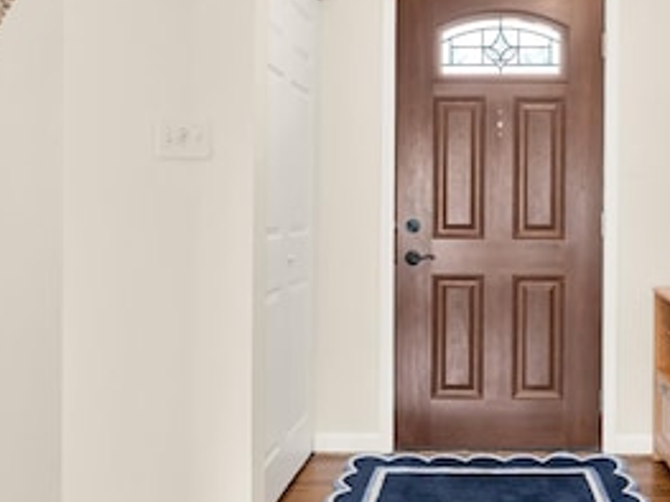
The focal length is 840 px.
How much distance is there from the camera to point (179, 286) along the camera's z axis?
2.63 metres

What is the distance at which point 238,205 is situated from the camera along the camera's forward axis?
102 inches

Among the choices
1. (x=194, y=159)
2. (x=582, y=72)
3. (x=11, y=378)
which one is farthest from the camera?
(x=582, y=72)

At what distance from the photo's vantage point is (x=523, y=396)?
3676 millimetres

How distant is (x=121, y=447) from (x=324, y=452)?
1.25 meters

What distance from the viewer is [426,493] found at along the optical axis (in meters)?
3.15

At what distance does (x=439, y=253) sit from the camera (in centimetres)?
370

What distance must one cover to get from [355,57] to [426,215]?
2.46 feet

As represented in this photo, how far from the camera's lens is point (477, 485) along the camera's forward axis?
10.5 ft

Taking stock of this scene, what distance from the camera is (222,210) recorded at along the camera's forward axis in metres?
2.60

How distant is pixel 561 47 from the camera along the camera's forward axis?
140 inches

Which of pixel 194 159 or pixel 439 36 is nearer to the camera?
pixel 194 159

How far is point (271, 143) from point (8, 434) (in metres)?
1.73

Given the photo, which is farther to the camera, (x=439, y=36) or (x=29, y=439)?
(x=439, y=36)

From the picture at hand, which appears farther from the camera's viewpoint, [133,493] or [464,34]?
[464,34]

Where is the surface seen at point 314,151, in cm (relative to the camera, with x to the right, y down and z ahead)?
(-7, -43, 366)

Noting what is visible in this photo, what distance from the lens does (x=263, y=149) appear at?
8.92 feet

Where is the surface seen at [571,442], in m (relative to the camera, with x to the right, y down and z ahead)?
(1.05, 0.85, 3.64)

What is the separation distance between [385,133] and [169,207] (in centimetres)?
130

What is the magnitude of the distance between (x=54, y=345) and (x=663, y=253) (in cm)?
278

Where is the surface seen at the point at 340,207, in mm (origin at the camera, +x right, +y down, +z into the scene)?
(38, -190, 3700)

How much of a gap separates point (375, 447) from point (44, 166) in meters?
2.64

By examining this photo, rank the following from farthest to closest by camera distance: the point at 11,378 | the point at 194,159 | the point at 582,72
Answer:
1. the point at 582,72
2. the point at 194,159
3. the point at 11,378
